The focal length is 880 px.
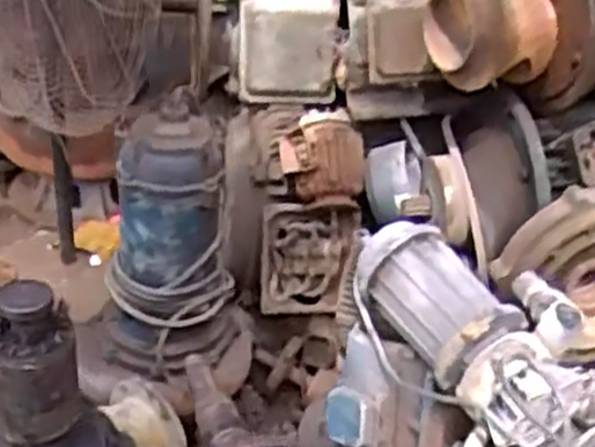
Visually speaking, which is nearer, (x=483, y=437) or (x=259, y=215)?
(x=483, y=437)

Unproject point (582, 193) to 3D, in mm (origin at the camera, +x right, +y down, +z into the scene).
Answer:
(474, -49, 1443)

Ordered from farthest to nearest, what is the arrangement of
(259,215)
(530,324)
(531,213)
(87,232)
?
1. (87,232)
2. (259,215)
3. (531,213)
4. (530,324)

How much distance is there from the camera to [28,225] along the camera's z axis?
98.61 inches

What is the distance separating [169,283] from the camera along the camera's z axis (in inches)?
66.16

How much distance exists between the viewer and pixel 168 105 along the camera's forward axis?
158.3 centimetres

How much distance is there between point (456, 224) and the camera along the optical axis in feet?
5.304

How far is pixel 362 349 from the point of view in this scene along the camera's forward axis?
1.614 metres

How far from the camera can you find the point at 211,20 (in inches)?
79.08

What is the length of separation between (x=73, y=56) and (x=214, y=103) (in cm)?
47.8

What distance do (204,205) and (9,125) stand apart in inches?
36.49

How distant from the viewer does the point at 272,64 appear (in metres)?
2.044

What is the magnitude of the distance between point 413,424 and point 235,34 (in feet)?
3.244

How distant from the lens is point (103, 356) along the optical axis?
180.7cm

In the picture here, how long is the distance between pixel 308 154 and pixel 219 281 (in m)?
0.320

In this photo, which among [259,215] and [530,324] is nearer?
[530,324]

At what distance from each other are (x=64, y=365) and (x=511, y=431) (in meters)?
0.676

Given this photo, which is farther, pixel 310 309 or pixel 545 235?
pixel 310 309

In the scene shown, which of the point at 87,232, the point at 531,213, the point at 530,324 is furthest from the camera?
the point at 87,232

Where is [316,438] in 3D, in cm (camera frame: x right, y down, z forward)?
(4.1, 45.8, 188.0)

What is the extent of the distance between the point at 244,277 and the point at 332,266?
0.750 feet

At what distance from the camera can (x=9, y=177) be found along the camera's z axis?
2.796 m

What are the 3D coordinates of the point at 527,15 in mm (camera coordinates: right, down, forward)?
(387, -350, 1460)
